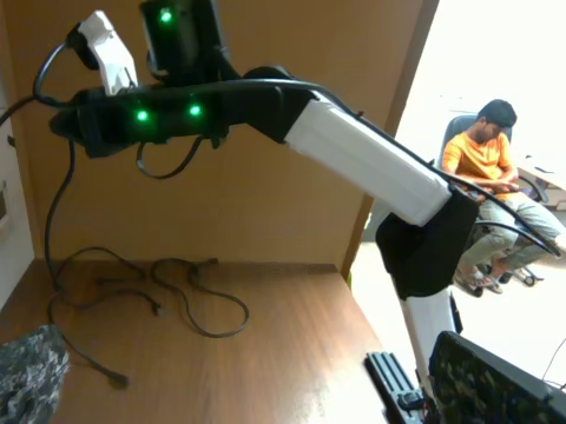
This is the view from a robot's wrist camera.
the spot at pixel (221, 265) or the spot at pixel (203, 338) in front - the spot at pixel (203, 338)
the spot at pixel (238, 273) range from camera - 39.5 inches
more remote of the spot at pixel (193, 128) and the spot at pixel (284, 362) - the spot at pixel (284, 362)
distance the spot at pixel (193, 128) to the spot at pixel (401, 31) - 25.7 inches
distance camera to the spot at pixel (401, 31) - 32.8 inches
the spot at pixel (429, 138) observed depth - 112.8 inches
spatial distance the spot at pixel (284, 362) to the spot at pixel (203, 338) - 6.8 inches
